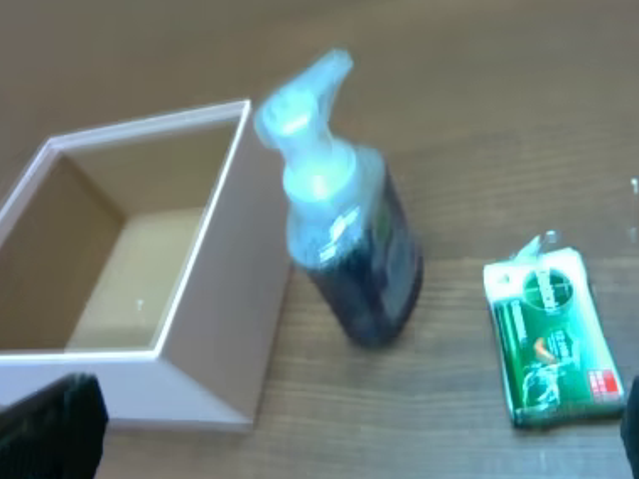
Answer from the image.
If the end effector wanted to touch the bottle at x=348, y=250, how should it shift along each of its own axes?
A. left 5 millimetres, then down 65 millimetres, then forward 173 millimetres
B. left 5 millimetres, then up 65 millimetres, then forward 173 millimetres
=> A
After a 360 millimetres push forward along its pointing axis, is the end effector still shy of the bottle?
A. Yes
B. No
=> B
